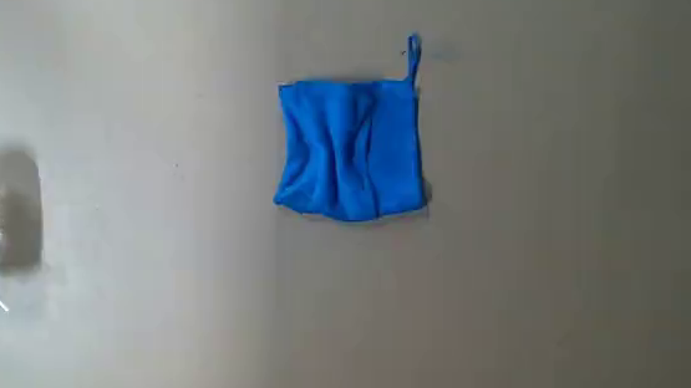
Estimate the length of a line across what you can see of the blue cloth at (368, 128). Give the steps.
True span ≈ 14.0 cm
Opposite edges: (287, 131), (416, 127)
Span in the image = √((416 − 287)² + (131 − 127)²) = 129 px
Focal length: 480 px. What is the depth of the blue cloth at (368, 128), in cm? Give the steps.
Depth = focal length × true span / span in the image = 480 × 14.0 / 129 = 52.1 cm
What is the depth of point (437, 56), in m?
0.511
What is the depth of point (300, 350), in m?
0.587
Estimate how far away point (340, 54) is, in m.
0.515
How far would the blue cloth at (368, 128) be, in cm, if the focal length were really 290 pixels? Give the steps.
Depth = focal length × true span / span in the image = 290 × 14.0 / 129 = 31.5 cm
